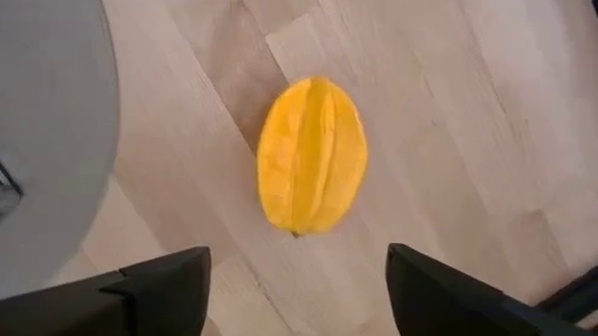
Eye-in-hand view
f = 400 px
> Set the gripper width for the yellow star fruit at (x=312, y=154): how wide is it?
7.2cm
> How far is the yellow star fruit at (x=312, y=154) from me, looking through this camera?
23.5cm
